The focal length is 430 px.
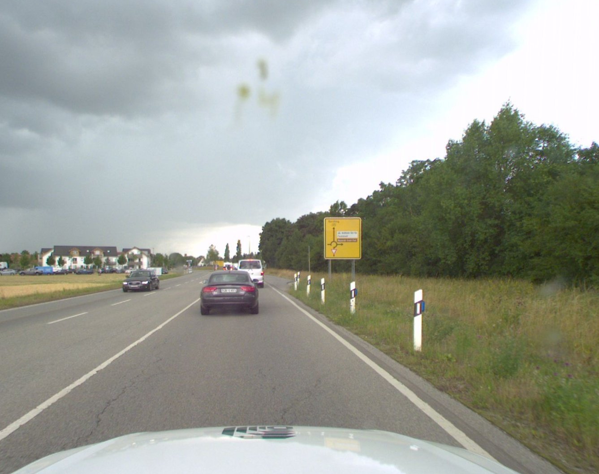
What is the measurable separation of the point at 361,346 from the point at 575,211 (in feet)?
44.4

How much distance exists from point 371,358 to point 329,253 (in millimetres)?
24777

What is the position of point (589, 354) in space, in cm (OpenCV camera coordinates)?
(454, 187, 737)

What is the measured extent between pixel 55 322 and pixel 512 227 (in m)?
23.0

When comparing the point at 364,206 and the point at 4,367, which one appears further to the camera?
the point at 364,206

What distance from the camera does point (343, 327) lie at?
10526mm

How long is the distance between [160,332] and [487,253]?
69.1ft

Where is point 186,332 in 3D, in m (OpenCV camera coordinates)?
(-2.60, 2.16, 9.55)

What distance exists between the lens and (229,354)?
737 centimetres

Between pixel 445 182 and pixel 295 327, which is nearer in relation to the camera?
pixel 295 327

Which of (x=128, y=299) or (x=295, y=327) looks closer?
(x=295, y=327)

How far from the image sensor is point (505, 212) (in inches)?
947

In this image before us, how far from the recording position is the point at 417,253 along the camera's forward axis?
34141 millimetres

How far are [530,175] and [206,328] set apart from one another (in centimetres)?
2081

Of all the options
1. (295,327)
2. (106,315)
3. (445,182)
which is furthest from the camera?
(445,182)

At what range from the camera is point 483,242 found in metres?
26.4

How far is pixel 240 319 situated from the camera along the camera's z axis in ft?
39.0

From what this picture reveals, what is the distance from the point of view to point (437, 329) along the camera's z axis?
838 cm

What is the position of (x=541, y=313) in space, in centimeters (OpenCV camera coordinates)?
(524, 169, 1014)

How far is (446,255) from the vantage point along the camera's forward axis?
26.6m

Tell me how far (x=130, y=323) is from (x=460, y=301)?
982 centimetres

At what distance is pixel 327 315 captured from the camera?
12.8 metres

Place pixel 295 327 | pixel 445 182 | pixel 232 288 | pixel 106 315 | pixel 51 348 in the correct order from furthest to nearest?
pixel 445 182
pixel 106 315
pixel 232 288
pixel 295 327
pixel 51 348
